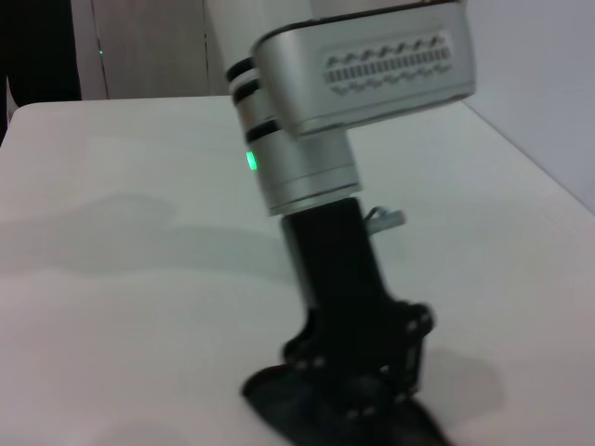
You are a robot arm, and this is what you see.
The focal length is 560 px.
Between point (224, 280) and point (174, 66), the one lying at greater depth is point (174, 66).
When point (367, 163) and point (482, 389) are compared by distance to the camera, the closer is point (482, 389).
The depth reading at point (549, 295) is 474 mm.
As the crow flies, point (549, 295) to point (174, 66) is 1539 mm.
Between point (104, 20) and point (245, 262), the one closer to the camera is point (245, 262).
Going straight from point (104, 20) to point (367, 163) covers 1321 mm.
